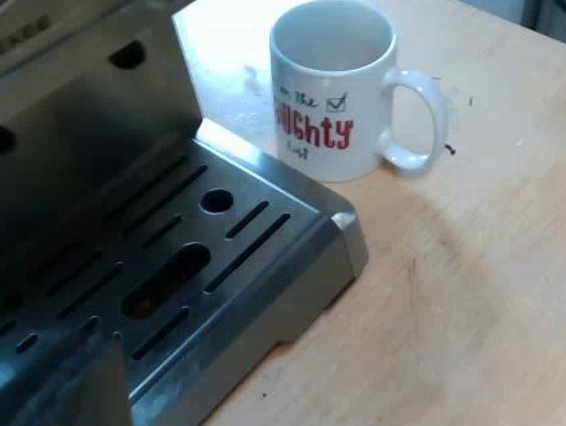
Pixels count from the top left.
Comparing how far the surface at column 176, row 192 and the surface at column 534, row 122 are from the camera, the farther is the surface at column 534, row 122.
Measured from the camera, the surface at column 531, row 12 is 136.3 centimetres away.
Seen from the camera, the surface at column 291, row 218 lies at a depth of 44.6 centimetres.
From where the picture was taken, the surface at column 118, row 169 is about 47.1 centimetres away.
As the crow flies, the surface at column 373, row 274 to the surface at column 482, row 378 is 9.1 centimetres.
A straight line from the surface at column 176, row 192 to the surface at column 118, row 169 would be 3.6 centimetres long.
